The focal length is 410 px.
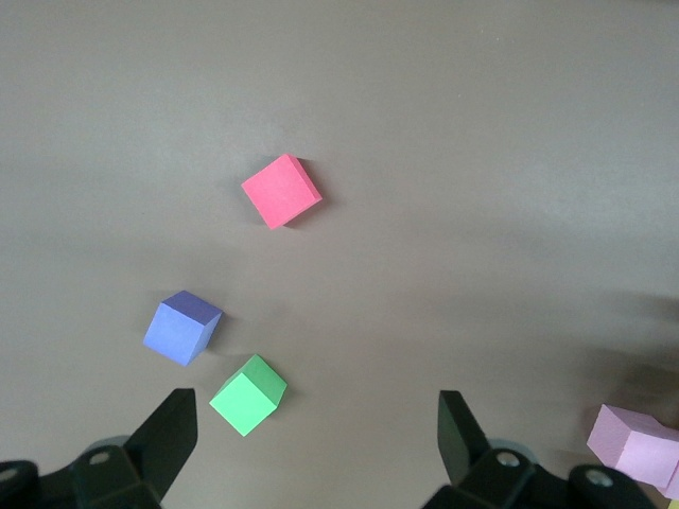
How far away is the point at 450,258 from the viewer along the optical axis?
0.506 metres

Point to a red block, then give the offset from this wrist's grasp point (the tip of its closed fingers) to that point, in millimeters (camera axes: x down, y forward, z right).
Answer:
(281, 191), offset (-136, 284, -56)

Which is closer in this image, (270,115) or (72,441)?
(270,115)

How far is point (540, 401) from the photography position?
0.529m

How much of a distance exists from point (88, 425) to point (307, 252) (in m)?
0.407

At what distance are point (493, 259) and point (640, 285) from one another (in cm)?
18.0

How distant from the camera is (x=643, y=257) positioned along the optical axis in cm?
49.0

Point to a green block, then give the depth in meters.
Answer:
(246, 396), 0.489 meters

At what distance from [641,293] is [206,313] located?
0.535 meters

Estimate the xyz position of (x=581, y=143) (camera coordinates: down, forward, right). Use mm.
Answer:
(-134, 474, 278)

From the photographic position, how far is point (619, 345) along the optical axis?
1.674 feet

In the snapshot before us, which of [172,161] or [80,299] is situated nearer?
[172,161]

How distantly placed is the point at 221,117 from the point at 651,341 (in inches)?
23.61

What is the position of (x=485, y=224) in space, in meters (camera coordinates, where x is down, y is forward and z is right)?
(-0.042, 0.497, 0.172)

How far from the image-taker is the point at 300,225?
20.20 inches

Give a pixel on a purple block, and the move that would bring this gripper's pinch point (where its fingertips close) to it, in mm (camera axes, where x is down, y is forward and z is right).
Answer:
(181,329), offset (21, 318, -179)

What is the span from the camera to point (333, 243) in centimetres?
51.4

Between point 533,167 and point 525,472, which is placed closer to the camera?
point 525,472

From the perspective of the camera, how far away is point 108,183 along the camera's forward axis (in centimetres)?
52.2

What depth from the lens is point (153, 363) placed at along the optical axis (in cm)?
55.9
